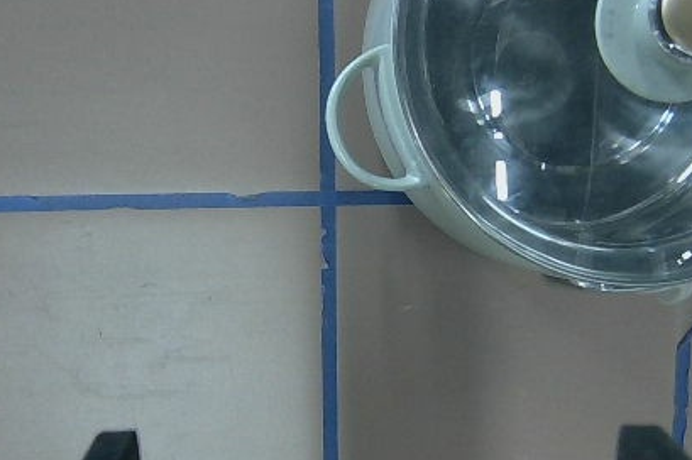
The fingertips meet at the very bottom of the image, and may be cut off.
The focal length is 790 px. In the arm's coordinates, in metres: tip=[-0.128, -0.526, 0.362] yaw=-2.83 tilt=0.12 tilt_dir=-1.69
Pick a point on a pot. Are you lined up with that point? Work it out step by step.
Pot: at (623, 61)
Spot straight below the gripper: (323, 262)
Gap right in the image ≈ 0.126 m
Gap up in the image ≈ 0.102 m
Image right, in the arm's axes = (cos(yaw), sin(yaw)) = (cos(-2.83), sin(-2.83)) = (-0.952, -0.307)
Image up, in the arm's axes = (-sin(yaw), cos(yaw)) = (0.307, -0.952)
Move = gap right × image right + gap up × image up = 0.126 × (-0.952, -0.307) + 0.102 × (0.307, -0.952) = (-0.089, -0.136) m
Target = tip + move = (-0.128, -0.526) + (-0.089, -0.136) = (-0.217, -0.662) m
Distance to move = √((-0.089)² + (-0.136)²) = 0.163 m
Lined up (within 0.02 m)? 0.163 ≥ 0.02, so no
